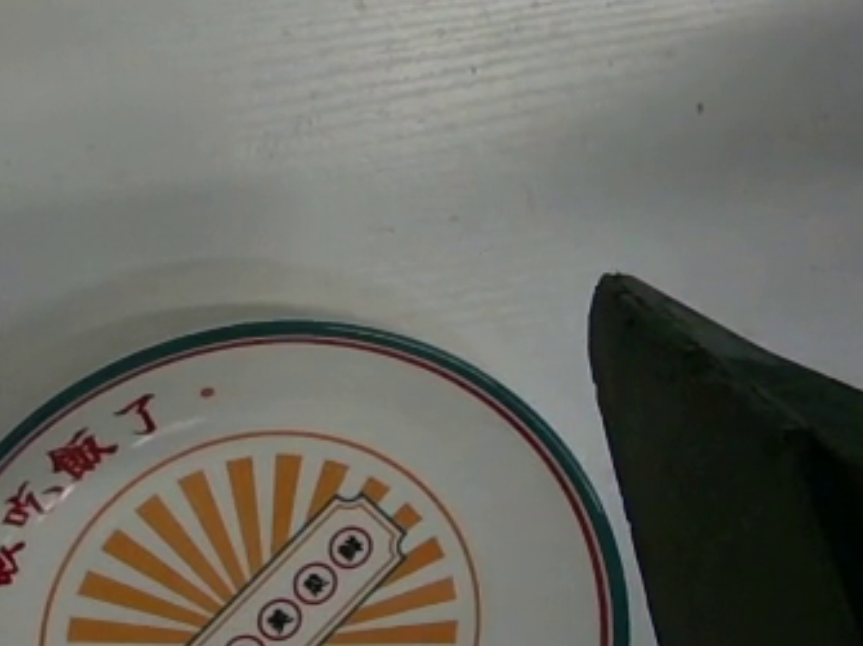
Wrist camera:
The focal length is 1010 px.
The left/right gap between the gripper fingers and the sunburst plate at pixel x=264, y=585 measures one centimetre left.
